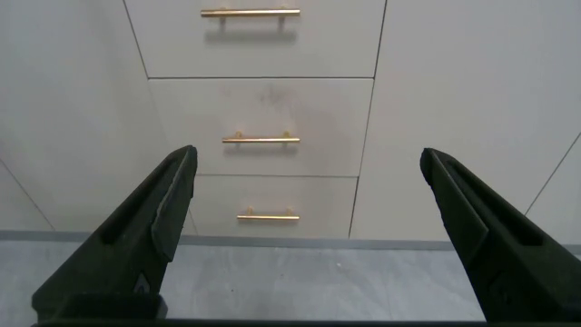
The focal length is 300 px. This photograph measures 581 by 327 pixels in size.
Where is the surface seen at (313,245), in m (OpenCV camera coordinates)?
(0.069, 0.231, 0.830)

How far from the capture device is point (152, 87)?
0.52 metres

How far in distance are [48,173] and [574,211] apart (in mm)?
1185

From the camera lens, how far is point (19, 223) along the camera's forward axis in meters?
0.81

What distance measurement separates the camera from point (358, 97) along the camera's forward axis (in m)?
0.51

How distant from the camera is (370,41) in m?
0.45

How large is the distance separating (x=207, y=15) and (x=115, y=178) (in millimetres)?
444

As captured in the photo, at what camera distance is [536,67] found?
0.47m

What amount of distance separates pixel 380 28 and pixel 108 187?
0.67 meters

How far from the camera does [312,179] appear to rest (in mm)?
622

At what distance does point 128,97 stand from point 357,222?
54.1 cm

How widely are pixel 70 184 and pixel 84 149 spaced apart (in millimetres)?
138

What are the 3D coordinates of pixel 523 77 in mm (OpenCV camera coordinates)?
(379, -138, 475)

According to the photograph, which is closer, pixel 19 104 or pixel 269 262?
pixel 19 104

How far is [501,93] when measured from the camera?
492 millimetres

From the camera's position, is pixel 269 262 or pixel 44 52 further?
pixel 269 262

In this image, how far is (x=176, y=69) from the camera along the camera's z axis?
19.68 inches

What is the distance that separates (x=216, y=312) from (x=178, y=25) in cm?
63.2

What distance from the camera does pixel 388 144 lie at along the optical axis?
56.3 centimetres

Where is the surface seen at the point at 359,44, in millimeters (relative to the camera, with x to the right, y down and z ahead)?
(109, -183, 458)

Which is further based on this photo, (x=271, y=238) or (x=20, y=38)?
(x=271, y=238)
